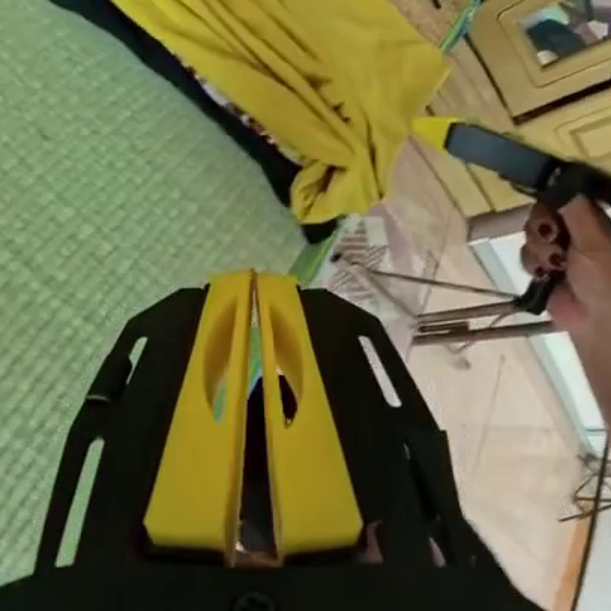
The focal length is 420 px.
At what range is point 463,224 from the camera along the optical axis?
230.4cm

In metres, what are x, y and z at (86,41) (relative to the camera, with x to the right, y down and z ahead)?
(-0.185, -0.231, 0.292)

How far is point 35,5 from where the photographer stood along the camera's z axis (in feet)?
0.87

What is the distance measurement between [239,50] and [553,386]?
332.3 centimetres

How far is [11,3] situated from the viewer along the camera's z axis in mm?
250

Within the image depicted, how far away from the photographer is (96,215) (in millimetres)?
285

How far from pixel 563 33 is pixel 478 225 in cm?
119.2

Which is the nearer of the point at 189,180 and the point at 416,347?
the point at 189,180

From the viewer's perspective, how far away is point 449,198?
2.22 m

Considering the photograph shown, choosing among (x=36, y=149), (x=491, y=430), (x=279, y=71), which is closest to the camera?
(x=36, y=149)

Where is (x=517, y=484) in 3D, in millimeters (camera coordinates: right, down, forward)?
(1397, 1147, 2454)

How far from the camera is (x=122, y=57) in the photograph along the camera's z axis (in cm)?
31.2

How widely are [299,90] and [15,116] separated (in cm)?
23.5

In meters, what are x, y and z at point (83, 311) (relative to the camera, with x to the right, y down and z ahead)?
(-0.154, 0.005, 0.269)

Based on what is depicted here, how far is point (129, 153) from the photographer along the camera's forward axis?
30.8 centimetres

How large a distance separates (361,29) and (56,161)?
1.319ft

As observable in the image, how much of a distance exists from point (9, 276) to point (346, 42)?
42.8 cm

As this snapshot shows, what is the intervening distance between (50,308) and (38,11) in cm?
26.6

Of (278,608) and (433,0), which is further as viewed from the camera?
(433,0)

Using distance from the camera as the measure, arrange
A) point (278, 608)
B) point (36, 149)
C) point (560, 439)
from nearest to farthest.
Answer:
point (278, 608) → point (36, 149) → point (560, 439)

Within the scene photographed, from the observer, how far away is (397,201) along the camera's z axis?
1.82 metres

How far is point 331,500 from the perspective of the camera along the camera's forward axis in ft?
0.23

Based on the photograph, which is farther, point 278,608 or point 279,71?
point 279,71
